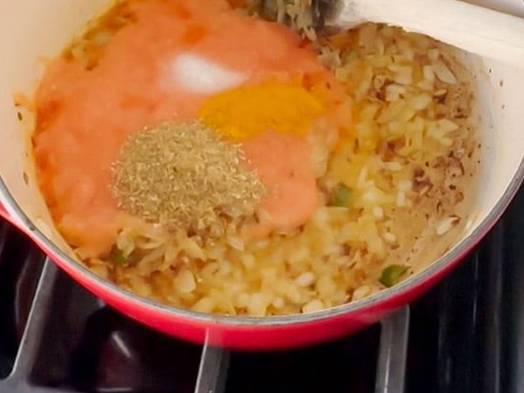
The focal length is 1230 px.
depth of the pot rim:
45.6 centimeters
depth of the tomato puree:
61.4 centimeters
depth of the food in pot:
59.0 centimeters
